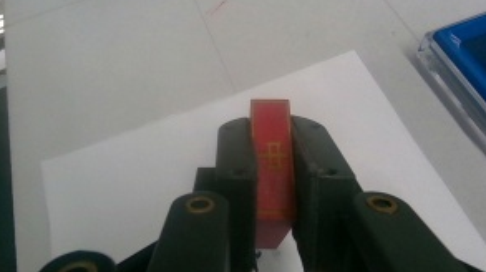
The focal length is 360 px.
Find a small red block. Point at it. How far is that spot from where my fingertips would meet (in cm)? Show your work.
Where the fingertips would meet: at (265, 148), depth ≈ 11.2 cm
Small red block: at (271, 170), depth ≈ 9.1 cm
Forward = object depth - fingertip depth = 9.1 - 11.2 = -2.1 cm
Right of the fingertips ≈ 0.0 cm
Down from the fingertips ≈ 0.4 cm
Total distance = √(forward² + right² + down²) = √((-2.1)² + 0.0² + 0.4²) = 2.1 cm
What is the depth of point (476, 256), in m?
0.126
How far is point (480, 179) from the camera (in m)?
0.140
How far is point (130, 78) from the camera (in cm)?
18.0
